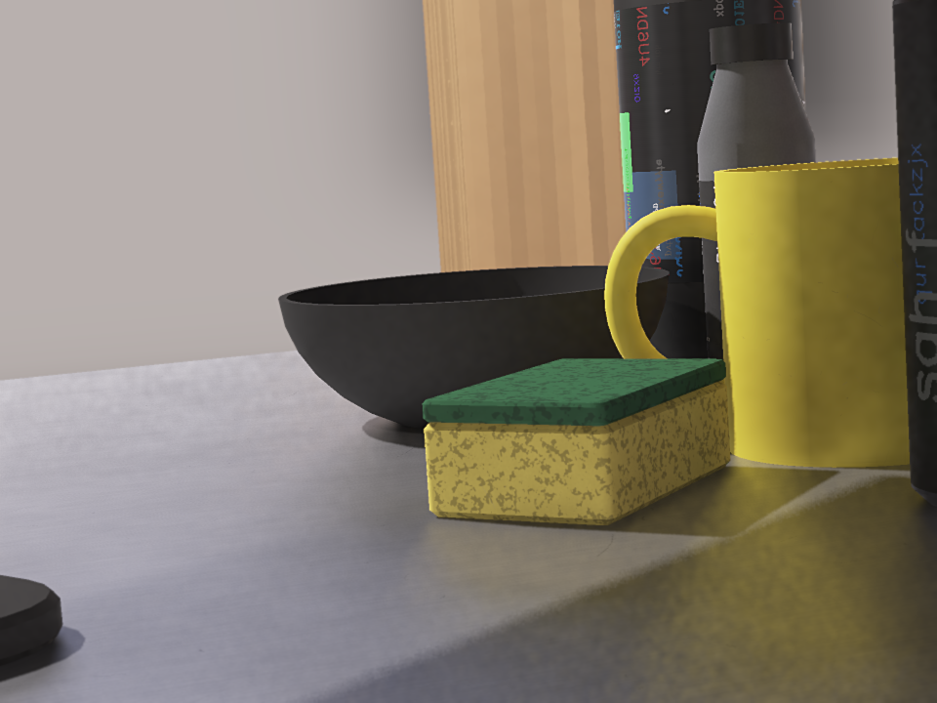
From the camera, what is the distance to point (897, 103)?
0.47m

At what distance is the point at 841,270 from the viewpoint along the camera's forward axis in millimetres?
530

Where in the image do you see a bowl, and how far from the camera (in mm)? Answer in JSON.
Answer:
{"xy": [454, 335], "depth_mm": 612}

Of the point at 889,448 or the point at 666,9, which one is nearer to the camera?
the point at 889,448

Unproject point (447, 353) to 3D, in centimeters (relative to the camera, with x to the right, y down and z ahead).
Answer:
(-0.7, 0.1, 61.5)

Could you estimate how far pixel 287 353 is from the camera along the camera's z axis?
0.94 metres

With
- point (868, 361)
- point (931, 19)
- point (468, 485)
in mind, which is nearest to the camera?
point (931, 19)

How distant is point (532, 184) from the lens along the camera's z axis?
3.02 metres

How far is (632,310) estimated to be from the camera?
58.3cm

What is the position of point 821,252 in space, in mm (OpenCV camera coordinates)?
(102, -29, 531)

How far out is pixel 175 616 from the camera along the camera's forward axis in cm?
41.4

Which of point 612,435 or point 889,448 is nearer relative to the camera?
point 612,435

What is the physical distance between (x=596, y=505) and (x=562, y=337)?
148 mm

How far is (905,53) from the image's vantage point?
46.1 cm

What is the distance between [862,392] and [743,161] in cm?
15.3

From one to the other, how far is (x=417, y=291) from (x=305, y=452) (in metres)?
0.14

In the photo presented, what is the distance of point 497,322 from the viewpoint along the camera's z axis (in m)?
0.61

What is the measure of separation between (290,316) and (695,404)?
7.23 inches
